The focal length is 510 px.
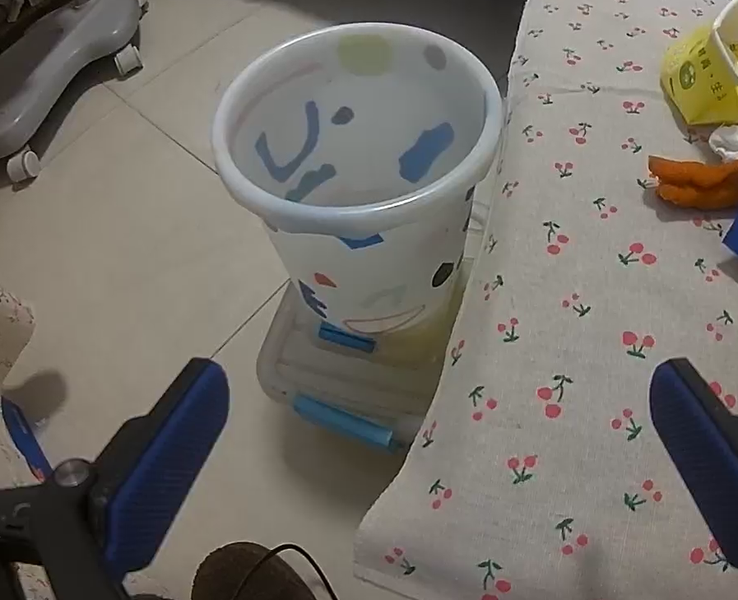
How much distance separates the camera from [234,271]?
0.64 meters

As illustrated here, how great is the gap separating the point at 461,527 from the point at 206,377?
0.397 ft

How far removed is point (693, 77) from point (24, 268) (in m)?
0.89

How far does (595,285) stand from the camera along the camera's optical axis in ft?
0.69

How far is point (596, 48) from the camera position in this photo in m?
0.30

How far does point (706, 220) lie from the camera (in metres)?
0.21

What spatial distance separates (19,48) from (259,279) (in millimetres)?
950

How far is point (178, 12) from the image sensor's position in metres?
1.03

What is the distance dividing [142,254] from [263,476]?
360mm

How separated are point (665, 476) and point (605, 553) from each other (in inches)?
1.45

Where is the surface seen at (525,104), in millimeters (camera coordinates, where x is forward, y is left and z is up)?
(280, -94, 118)

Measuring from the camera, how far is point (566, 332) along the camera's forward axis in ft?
0.66

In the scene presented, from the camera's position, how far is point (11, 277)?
0.69m

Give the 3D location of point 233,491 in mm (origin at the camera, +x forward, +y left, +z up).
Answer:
(500, 147, -205)

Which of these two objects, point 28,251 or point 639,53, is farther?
point 28,251

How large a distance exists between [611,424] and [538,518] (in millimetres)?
46

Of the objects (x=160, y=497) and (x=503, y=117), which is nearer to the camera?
(x=160, y=497)

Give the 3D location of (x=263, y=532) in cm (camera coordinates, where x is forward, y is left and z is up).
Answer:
(47.6, 11.3, -24.1)

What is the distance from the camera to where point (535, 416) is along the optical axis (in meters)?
0.19

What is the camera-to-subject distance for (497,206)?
0.823 feet

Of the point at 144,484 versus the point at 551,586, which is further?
the point at 551,586

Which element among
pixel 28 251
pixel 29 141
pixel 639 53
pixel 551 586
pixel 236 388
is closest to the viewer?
pixel 551 586

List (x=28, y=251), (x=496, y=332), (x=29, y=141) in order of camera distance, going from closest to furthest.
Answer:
1. (x=496, y=332)
2. (x=28, y=251)
3. (x=29, y=141)
